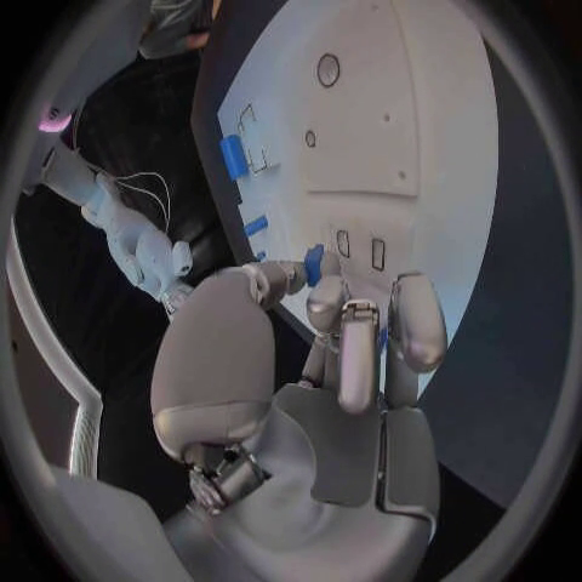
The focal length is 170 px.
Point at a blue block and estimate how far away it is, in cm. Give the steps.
Location: (233, 152)
Opposite edges: (228, 136), (240, 176)
Apparent span = √((240 - 228)² + (176 - 136)²) = 42 px
Real span ≈ 5.8 cm
Distance = focal length · real span / apparent span = 170 · 5.8 / 42 = 23.5 cm
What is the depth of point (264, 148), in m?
0.162
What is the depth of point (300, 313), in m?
0.335
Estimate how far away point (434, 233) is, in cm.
8.5
